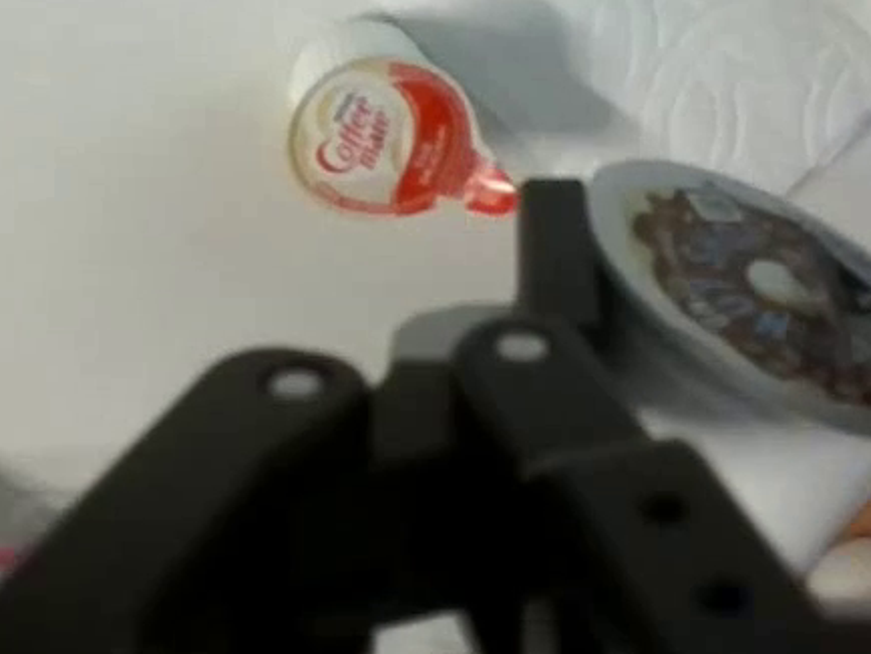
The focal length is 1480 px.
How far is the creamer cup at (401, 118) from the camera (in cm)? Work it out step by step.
Physical size ≈ 3.4 cm
Edges: (288, 118), (475, 118)
Apparent size = 475 − 288 = 187 px
Depth = focal length × physical size ÷ apparent size = 1480 × 3.4 ÷ 187 = 26.9 cm
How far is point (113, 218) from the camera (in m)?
0.29
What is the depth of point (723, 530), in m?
0.10
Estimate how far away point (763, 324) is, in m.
0.16
